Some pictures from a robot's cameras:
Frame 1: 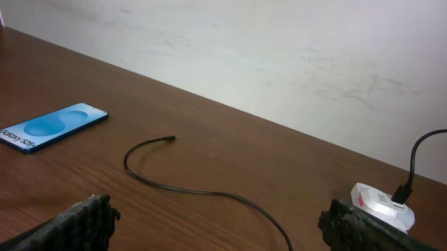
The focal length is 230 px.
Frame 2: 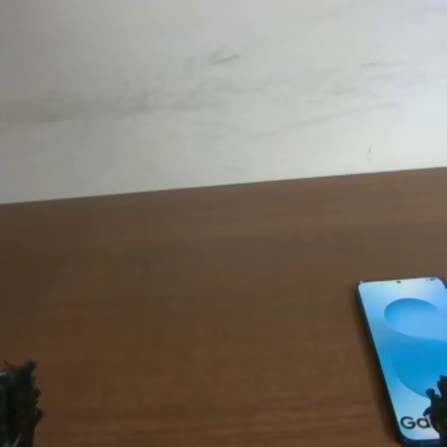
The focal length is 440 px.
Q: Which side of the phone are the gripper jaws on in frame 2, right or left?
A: left
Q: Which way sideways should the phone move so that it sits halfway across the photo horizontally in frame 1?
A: right
